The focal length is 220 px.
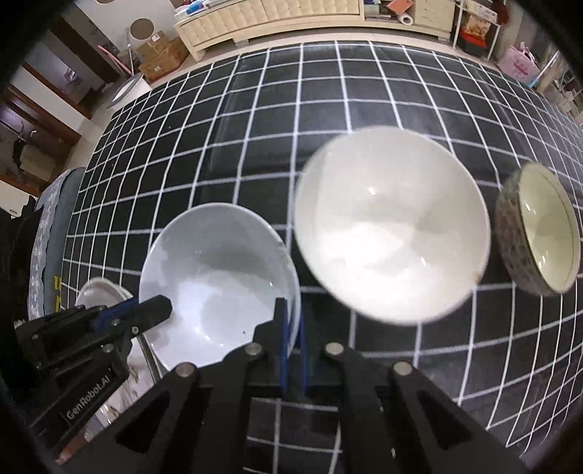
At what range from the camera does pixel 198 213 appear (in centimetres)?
13.9

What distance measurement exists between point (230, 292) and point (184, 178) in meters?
0.140

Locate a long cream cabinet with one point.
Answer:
[291, 14]

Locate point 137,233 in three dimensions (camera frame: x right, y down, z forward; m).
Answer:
(-0.182, -0.017, 0.215)

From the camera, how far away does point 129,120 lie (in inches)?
11.63

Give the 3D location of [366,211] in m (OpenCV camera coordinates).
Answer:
(0.053, -0.026, 0.155)

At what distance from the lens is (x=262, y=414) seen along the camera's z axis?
147 millimetres

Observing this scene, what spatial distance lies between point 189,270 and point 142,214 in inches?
5.13

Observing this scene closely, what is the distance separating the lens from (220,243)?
0.154m

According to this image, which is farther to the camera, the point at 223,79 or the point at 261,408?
the point at 223,79

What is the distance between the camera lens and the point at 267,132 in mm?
203

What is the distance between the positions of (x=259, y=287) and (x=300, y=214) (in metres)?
0.061

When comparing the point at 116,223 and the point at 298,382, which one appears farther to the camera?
the point at 116,223

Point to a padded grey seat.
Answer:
(50,218)

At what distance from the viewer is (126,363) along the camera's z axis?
0.283 ft

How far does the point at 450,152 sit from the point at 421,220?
0.090 meters

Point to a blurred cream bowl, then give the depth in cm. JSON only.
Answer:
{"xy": [390, 226], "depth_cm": 15.4}

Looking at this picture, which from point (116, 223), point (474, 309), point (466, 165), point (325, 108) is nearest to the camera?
point (474, 309)

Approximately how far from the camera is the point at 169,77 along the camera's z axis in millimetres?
1074

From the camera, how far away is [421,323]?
13.9 centimetres

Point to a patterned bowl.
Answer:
(539, 233)
